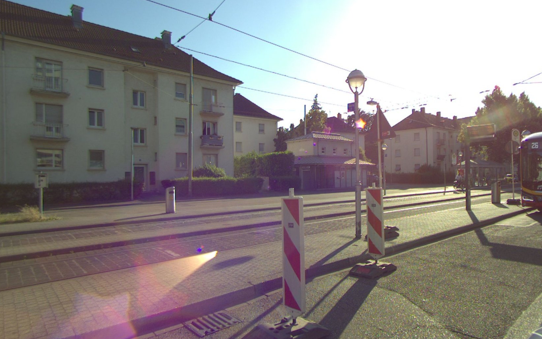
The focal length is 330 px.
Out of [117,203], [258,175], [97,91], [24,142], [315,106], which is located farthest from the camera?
[315,106]

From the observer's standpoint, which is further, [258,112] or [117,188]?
[258,112]

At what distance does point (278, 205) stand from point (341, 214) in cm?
423

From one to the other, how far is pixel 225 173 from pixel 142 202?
37.2 feet

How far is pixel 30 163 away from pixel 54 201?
15.1 ft

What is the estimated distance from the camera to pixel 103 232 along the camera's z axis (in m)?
9.63

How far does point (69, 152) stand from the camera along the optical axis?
2295 centimetres

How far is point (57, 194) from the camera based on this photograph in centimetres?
1895

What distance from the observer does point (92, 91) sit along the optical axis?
23.9 m

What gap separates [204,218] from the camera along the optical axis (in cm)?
1260

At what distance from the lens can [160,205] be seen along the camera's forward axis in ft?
57.6

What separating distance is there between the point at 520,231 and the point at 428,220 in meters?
2.24

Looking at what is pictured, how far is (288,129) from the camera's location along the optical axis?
4943 cm

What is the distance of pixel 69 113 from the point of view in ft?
75.5

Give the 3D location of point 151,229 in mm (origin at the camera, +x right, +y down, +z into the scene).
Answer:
(-3339, 1614, 9199)

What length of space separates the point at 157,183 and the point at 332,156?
738 inches

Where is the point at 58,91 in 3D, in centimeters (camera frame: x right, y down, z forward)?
(-1448, -514, 2274)

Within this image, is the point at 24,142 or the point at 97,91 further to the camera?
the point at 97,91

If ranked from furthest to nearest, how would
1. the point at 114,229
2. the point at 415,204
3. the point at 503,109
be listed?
the point at 503,109 > the point at 415,204 > the point at 114,229

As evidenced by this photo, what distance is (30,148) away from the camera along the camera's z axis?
70.8 feet

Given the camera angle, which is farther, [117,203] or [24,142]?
[24,142]

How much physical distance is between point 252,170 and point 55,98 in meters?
18.1

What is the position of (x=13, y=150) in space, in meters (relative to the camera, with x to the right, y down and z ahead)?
(-16.15, -1.12, 21.05)
